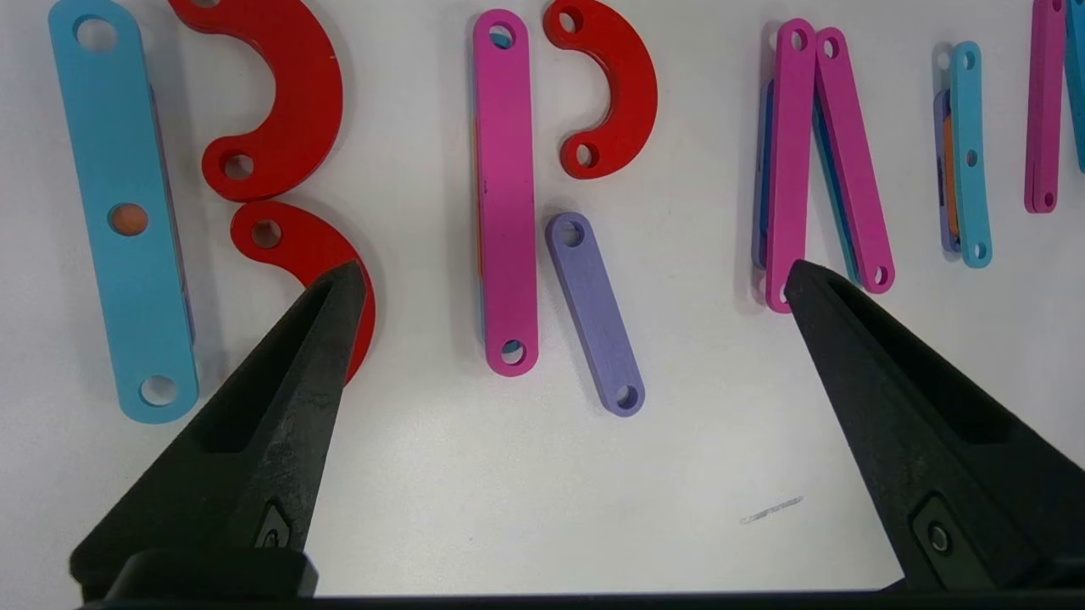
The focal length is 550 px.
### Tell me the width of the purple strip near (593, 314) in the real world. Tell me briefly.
Maybe 20 millimetres.

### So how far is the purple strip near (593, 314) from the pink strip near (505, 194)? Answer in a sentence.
It comes to 59 millimetres.

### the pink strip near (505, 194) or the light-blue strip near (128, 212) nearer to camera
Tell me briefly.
Closer: the light-blue strip

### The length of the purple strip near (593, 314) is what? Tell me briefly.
About 88 millimetres.

